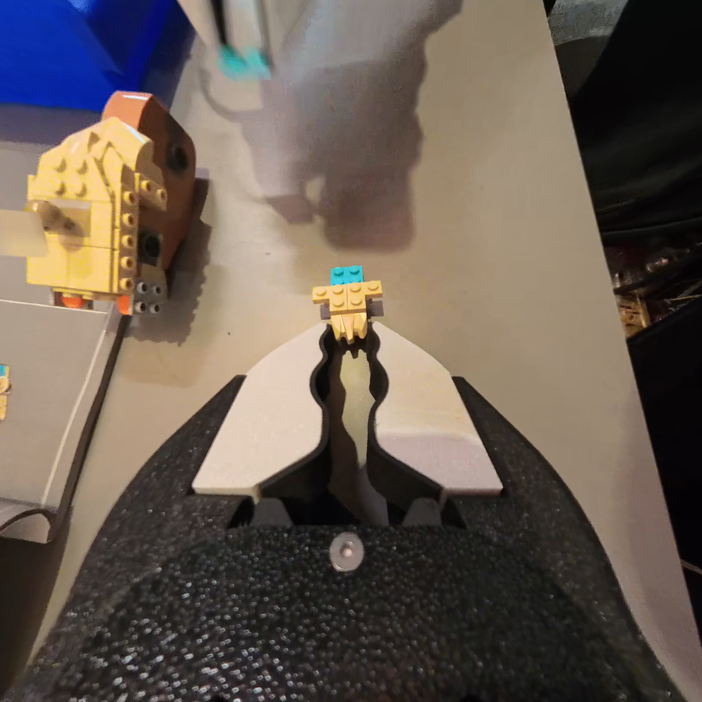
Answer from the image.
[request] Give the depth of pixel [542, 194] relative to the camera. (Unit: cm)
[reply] Approximately 17 cm.
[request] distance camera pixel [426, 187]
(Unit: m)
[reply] 0.17 m, roughly.
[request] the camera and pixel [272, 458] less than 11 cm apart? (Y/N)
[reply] Y
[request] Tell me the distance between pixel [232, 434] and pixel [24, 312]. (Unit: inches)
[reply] That's roughly 6 in.
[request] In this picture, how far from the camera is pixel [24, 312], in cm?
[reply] I'd say 15 cm.
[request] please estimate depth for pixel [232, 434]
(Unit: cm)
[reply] It's about 7 cm away.
